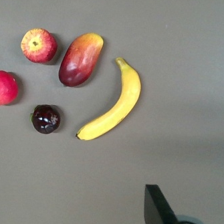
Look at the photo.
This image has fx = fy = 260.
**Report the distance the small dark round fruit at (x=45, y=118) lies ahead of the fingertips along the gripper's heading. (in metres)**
0.365 meters in the pointing direction.

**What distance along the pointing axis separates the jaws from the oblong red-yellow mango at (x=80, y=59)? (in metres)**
The oblong red-yellow mango at (x=80, y=59): 0.354 meters.

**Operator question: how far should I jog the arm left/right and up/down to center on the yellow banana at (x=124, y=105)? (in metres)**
0.089 meters right and 0.020 meters up to line up with the yellow banana at (x=124, y=105).

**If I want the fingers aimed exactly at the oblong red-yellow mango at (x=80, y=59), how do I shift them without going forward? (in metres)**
About 0.002 meters right and 0.111 meters up.

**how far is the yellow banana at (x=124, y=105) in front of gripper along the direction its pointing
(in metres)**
I'd say 0.361 meters.

